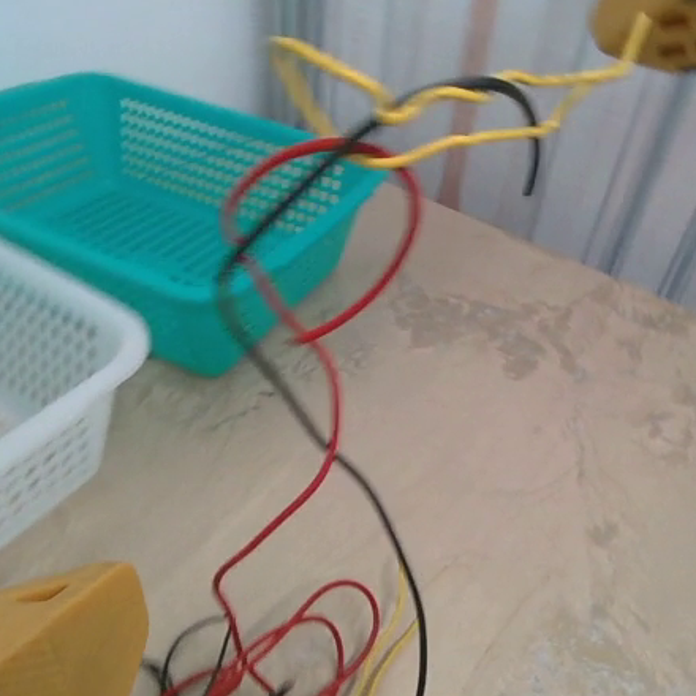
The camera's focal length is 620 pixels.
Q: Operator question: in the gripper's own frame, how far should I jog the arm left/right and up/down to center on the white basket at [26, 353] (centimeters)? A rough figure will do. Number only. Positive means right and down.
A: (-25, 9)
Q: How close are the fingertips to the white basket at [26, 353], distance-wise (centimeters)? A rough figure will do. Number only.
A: 38
